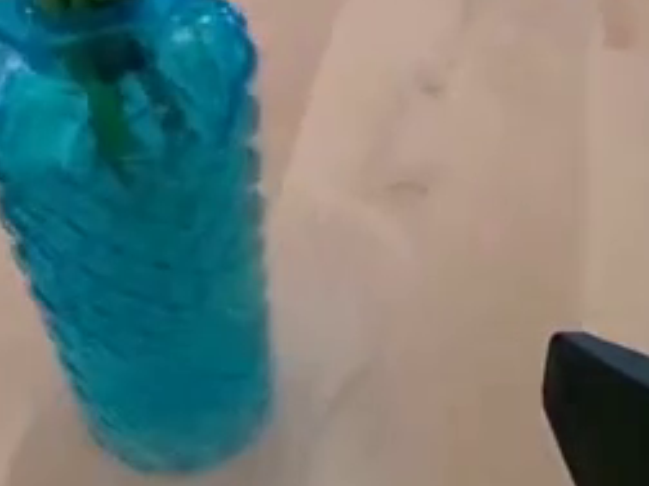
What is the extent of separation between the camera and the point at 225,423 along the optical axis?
0.665 ft

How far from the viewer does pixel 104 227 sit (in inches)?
5.54

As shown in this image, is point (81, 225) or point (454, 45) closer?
point (81, 225)

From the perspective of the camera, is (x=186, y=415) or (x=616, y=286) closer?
(x=186, y=415)

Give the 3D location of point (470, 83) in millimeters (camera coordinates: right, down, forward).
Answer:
(50, -57, 306)

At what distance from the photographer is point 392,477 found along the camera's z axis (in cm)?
21.4

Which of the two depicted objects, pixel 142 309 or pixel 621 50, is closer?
pixel 142 309

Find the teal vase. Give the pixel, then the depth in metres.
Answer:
(130,217), 0.140 metres

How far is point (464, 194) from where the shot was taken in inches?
10.78

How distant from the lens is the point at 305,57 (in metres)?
0.315

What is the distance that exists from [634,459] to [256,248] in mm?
94

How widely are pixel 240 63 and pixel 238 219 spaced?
3.2 centimetres

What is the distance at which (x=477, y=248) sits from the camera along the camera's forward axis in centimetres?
26.1

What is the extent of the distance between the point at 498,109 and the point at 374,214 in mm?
65

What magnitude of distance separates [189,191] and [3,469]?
4.51 inches

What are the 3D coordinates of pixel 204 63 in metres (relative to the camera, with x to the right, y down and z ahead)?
(-0.020, -0.029, 0.133)

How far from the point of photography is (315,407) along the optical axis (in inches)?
8.89

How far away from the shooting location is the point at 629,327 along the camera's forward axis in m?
0.244
